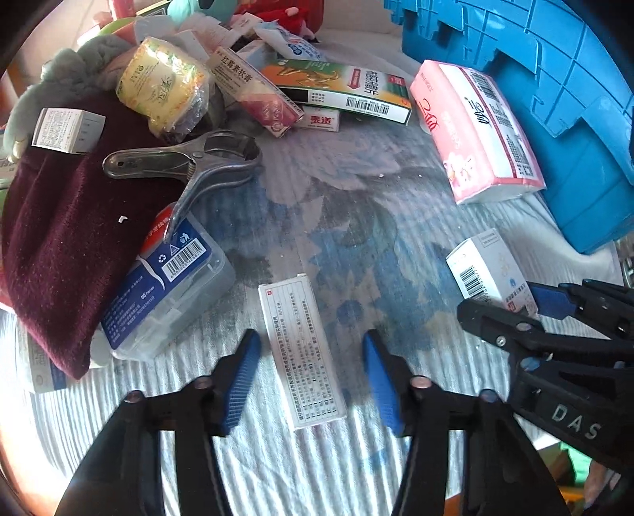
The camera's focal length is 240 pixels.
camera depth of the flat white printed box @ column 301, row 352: 11.1 centimeters
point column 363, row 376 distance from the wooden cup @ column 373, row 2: wooden cup not found
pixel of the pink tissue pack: column 476, row 131
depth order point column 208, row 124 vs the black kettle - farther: not in view
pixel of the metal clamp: column 187, row 171
